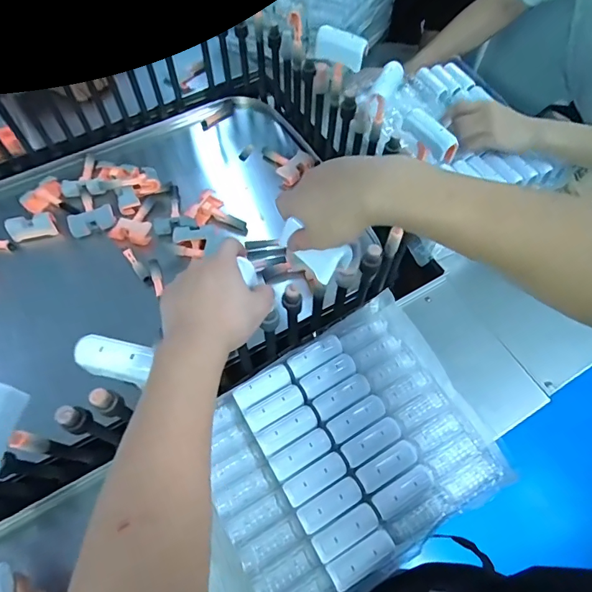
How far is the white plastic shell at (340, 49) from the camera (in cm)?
63.4
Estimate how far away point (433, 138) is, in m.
0.523
